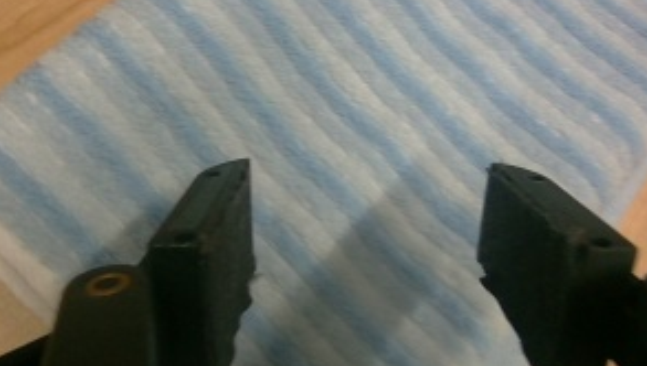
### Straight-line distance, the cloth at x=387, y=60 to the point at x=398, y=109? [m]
0.018 m

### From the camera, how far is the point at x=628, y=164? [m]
0.155 m

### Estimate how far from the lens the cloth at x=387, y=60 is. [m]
0.153 m

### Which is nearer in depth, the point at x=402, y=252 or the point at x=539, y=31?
the point at x=402, y=252

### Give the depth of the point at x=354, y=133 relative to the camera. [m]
0.140 m

